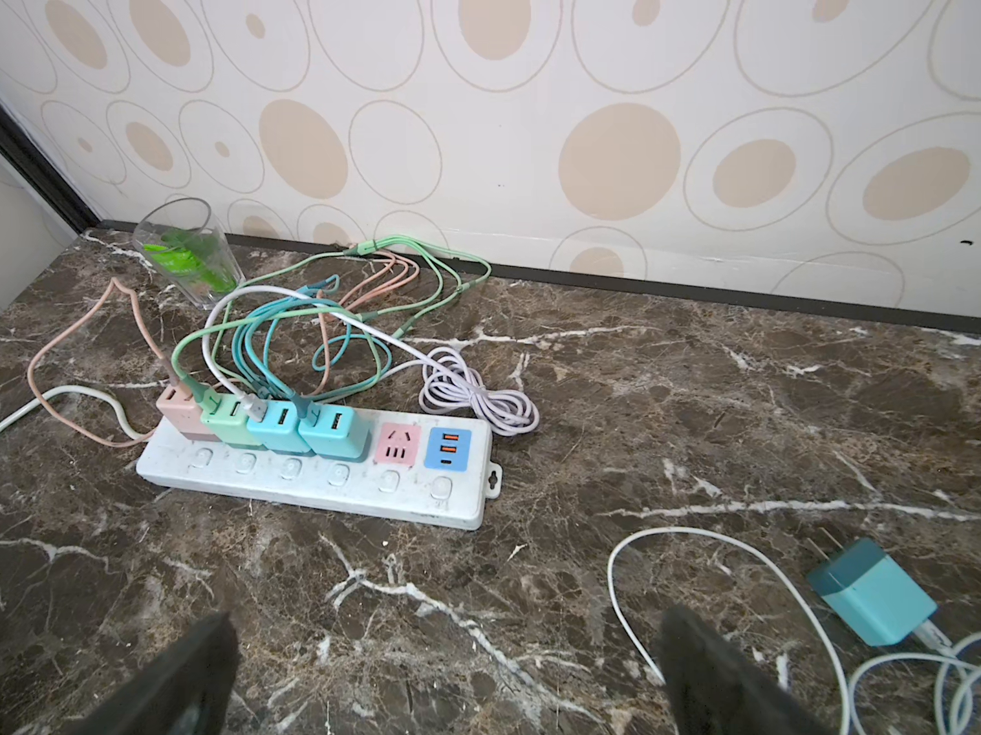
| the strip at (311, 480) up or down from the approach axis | down |
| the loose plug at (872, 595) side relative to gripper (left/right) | right |
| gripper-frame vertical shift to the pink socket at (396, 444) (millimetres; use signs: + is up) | -109 |
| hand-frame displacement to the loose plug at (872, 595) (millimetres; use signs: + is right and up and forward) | (256, -135, 121) |
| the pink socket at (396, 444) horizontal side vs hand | left |
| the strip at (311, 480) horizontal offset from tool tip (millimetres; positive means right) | -109 |
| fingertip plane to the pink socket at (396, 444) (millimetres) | 232 |
